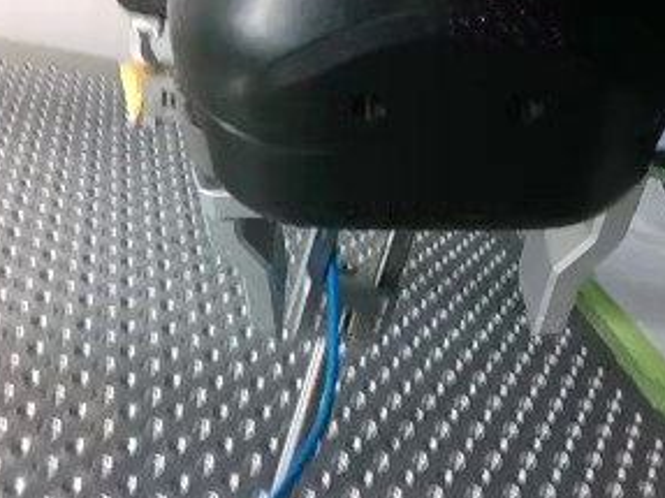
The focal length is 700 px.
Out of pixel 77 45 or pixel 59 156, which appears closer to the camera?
pixel 59 156

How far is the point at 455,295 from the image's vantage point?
1.544 feet

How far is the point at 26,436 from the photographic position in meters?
0.28

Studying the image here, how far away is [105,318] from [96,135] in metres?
0.23

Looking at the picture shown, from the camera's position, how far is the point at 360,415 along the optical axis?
341mm

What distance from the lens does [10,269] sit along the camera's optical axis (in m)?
0.37

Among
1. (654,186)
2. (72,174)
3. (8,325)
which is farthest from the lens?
(654,186)

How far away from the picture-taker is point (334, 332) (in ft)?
0.66

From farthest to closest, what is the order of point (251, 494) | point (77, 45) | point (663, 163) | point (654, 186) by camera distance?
point (663, 163), point (654, 186), point (77, 45), point (251, 494)

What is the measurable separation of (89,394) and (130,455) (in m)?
0.04

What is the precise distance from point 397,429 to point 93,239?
0.21 m

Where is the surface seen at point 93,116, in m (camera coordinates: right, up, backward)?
(-0.189, 0.104, -0.570)

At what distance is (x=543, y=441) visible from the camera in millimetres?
359

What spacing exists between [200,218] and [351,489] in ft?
0.76

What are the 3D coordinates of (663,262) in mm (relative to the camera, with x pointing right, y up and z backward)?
(299, -13, -628)

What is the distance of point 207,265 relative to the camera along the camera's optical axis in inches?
16.67

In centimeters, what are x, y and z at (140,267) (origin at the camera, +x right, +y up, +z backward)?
(-10.9, -1.1, -40.4)

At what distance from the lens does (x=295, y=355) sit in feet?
1.22

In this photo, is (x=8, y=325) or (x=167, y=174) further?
(x=167, y=174)

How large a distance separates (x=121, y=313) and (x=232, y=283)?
0.07 m

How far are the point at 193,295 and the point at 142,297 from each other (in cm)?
2.8

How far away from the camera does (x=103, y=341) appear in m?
0.35

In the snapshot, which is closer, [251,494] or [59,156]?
[251,494]
